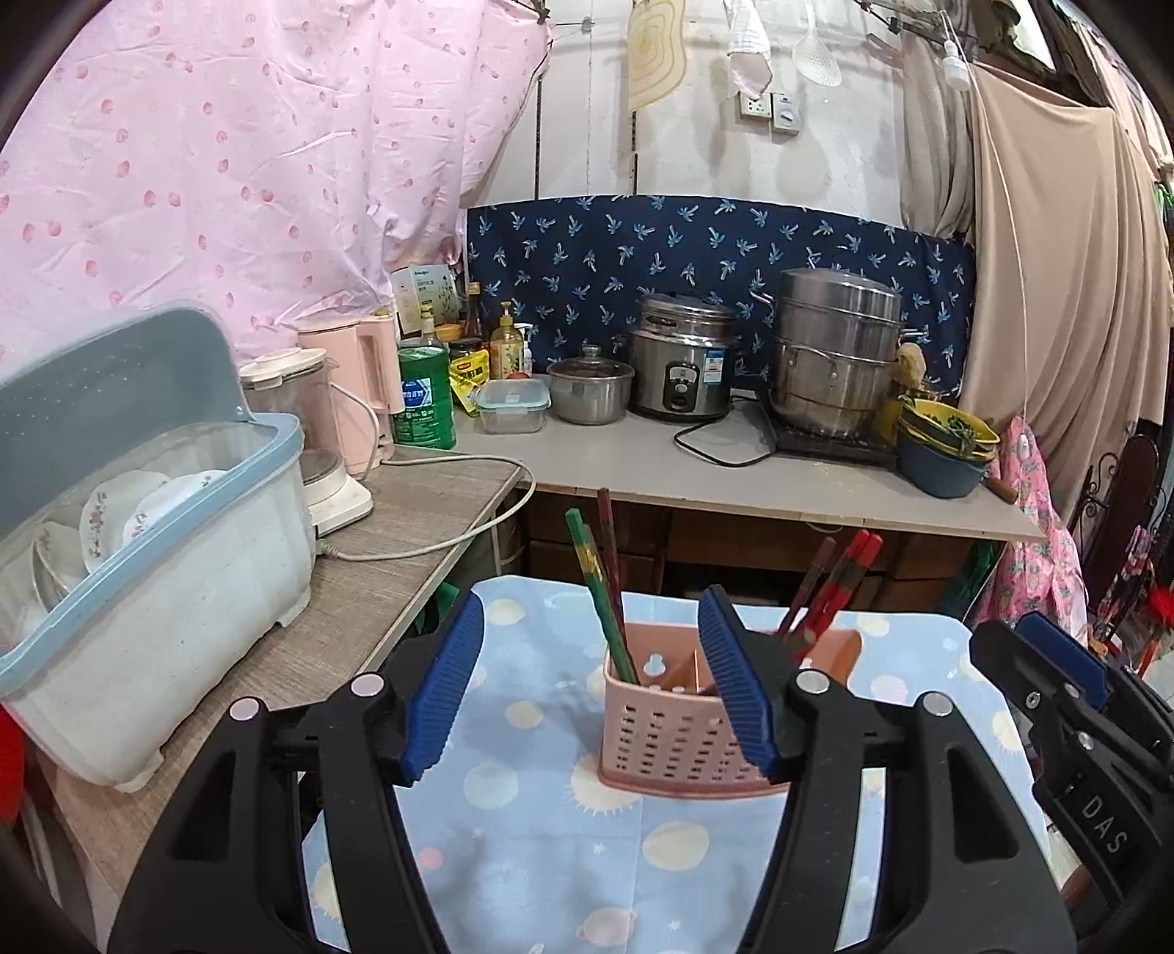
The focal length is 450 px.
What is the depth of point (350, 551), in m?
0.485
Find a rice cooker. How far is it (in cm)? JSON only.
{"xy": [687, 339], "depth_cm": 87.9}
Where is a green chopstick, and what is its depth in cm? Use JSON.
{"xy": [585, 548], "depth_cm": 26.3}
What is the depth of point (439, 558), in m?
0.487
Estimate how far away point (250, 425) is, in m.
0.379
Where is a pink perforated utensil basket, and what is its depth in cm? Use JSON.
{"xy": [670, 743], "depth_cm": 26.8}
